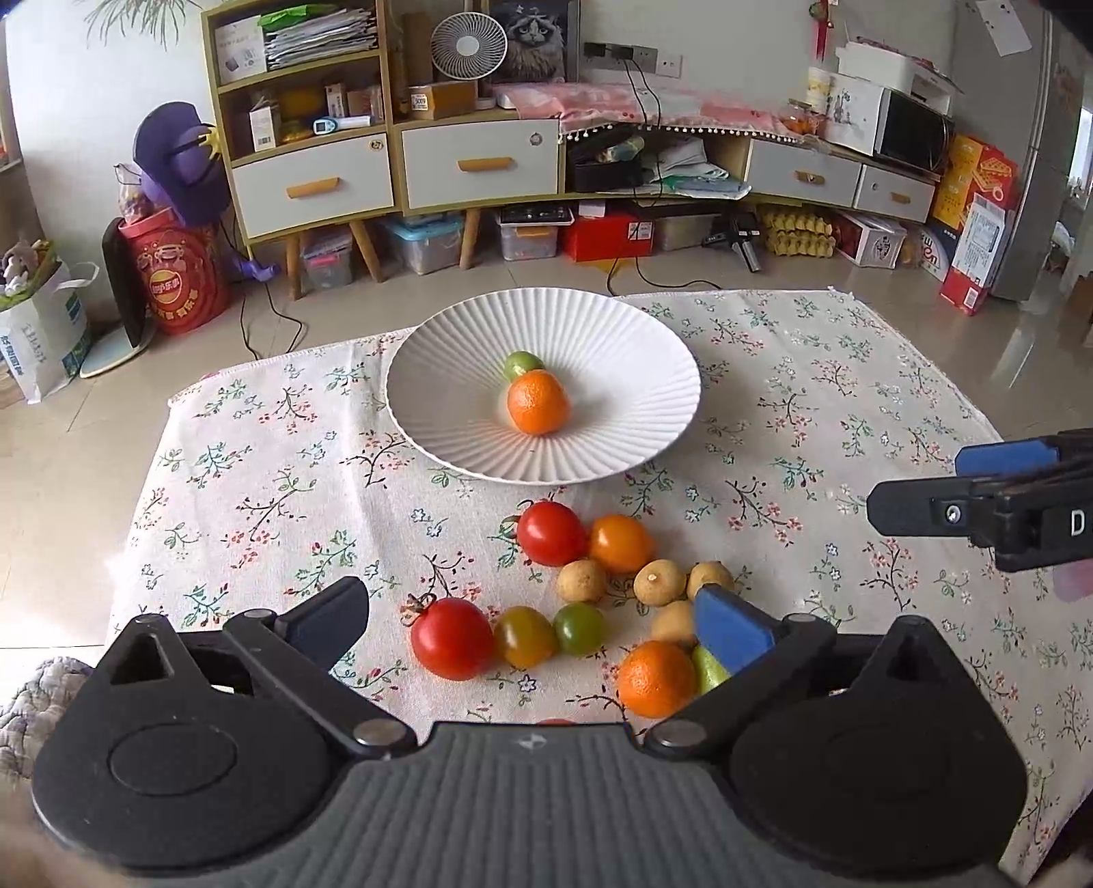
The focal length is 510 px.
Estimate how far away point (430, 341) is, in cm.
35.8
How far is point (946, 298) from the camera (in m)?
1.34
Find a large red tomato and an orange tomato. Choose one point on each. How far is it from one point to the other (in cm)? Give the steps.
Large red tomato: at (552, 537), depth ≈ 25.5 cm
Orange tomato: at (620, 541), depth ≈ 25.7 cm
Gap across the image ≈ 3.5 cm
Depth gap = 25.7 - 25.5 = 0.2 cm
Distance = sqrt(gap across the image^2 + depth gap^2) = sqrt(3.5^2 + 0.2^2) = 3.5 cm
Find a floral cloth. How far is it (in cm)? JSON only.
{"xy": [282, 482], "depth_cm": 31.4}
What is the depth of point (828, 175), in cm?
114.0
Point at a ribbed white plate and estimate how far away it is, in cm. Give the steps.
Position in the image: (628, 374)
Edges: (385, 385), (700, 385)
Span in pixels = 700 - 385 = 315 px
True span ≈ 20.2 cm
Depth = focal length * true span / span in pixels = 510 * 20.2 / 315 = 32.7 cm
